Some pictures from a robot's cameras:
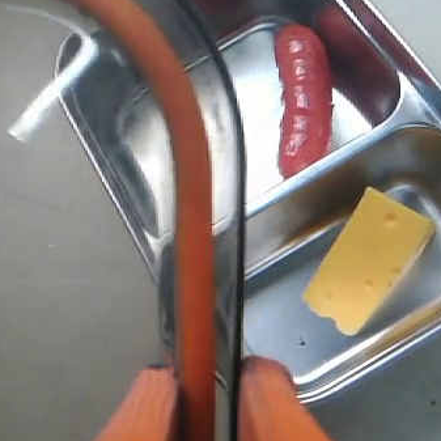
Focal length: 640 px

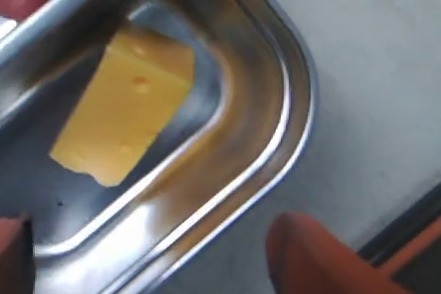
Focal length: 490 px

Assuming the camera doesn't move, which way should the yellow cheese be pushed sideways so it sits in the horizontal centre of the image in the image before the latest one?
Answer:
left
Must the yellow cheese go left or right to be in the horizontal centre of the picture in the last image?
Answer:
right
